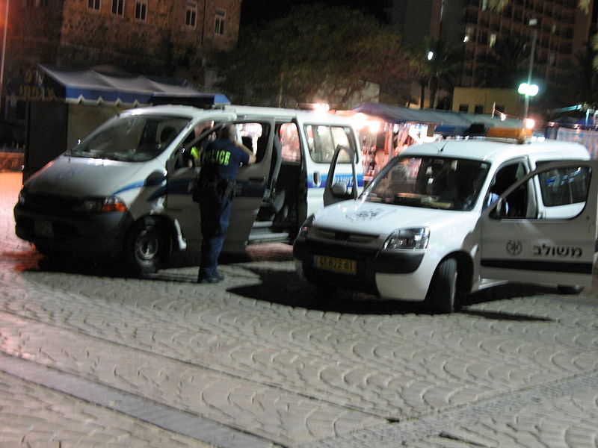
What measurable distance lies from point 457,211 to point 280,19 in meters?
33.2

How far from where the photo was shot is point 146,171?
34.2 ft

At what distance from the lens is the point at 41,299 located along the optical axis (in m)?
8.88

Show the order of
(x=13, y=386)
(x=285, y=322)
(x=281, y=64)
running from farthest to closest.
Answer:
(x=281, y=64)
(x=285, y=322)
(x=13, y=386)

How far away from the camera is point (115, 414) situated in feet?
18.0

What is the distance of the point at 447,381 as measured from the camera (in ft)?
22.0

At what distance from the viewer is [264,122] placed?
11703 millimetres

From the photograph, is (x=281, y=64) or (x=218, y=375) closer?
(x=218, y=375)

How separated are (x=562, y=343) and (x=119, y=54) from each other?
1219 inches

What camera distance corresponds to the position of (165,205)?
10.6 metres

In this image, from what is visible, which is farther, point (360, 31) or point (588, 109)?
point (360, 31)

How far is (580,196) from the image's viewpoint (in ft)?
35.2

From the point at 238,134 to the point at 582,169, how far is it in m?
4.29

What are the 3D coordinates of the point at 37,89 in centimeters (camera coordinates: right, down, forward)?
(-681, -352, 2328)

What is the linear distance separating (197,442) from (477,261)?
5.14 meters

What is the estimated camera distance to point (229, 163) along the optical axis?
33.5ft

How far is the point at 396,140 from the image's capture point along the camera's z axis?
87.7ft

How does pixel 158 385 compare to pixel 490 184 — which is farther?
pixel 490 184

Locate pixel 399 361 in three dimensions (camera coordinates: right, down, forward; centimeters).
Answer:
(82, 112, 726)

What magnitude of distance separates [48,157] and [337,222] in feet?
27.7

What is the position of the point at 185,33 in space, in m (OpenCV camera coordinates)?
(-5.00, -8.43, 39.44)

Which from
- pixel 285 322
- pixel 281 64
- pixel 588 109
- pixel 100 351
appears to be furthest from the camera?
pixel 281 64

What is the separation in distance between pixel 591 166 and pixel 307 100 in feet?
110
